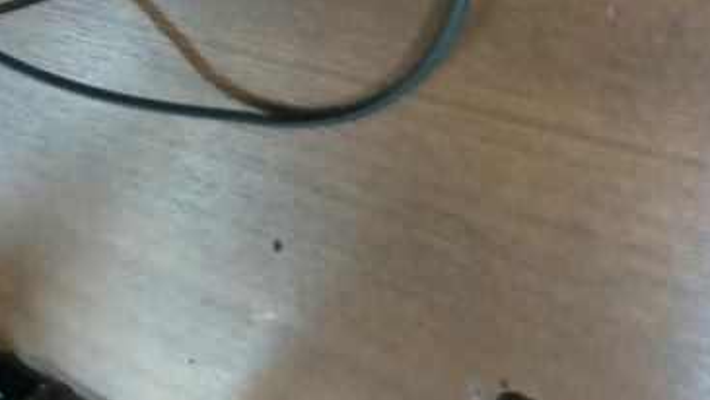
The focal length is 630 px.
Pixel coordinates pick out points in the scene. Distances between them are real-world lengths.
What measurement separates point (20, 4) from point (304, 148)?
124mm

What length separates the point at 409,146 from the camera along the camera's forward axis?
7.03 inches

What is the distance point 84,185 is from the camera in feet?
0.849

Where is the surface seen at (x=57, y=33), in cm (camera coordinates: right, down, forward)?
(-10.9, -6.1, 22.0)

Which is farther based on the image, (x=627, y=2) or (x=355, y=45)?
(x=355, y=45)

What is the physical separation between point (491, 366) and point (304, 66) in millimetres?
110

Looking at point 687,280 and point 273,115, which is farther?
point 273,115

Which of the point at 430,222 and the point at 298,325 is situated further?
the point at 298,325

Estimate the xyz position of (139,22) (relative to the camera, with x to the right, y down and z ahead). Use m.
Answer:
(-0.071, -0.059, 0.200)

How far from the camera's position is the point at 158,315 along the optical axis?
282 millimetres

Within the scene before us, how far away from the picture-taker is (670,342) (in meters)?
0.174

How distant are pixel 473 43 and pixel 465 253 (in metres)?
0.062

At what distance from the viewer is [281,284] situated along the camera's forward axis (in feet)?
0.763

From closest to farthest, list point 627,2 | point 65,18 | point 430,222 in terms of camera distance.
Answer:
point 627,2 → point 430,222 → point 65,18

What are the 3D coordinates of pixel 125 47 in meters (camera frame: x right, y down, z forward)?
(-0.079, -0.052, 0.208)

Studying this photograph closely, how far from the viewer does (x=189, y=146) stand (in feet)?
0.715

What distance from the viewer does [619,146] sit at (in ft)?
0.504

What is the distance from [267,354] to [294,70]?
0.418 ft

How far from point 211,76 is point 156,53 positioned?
2.3cm

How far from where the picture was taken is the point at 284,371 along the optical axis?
0.258m

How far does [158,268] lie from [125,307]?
45 millimetres

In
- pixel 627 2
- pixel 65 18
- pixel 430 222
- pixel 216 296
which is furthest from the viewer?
pixel 216 296

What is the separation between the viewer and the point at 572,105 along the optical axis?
15.3 cm
